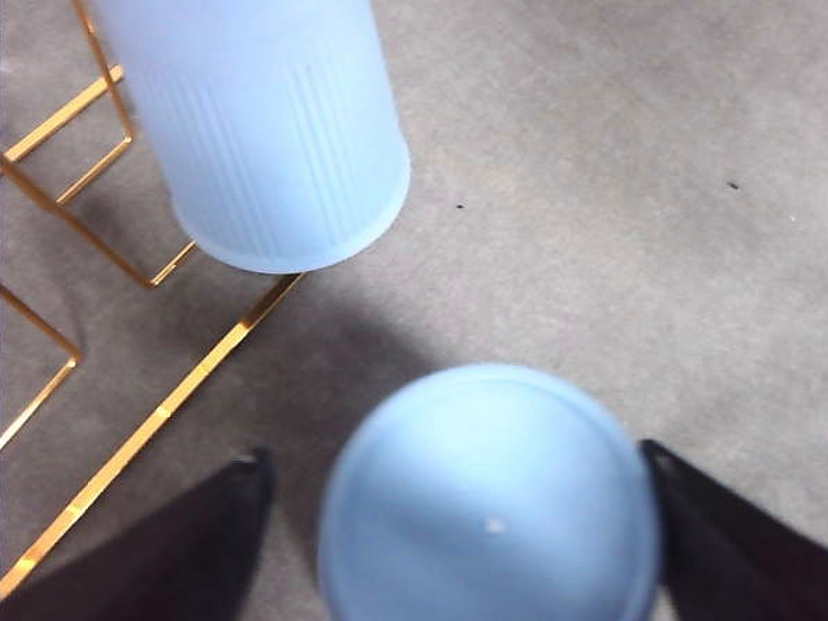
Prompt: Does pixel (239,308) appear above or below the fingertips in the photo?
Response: above

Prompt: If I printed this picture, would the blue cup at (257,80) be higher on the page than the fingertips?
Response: yes

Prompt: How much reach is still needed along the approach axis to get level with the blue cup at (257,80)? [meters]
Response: 0.058 meters

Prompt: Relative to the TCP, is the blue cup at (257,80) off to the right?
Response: no

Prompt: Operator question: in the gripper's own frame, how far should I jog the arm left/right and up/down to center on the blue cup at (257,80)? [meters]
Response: left: 0.049 meters, up: 0.069 meters

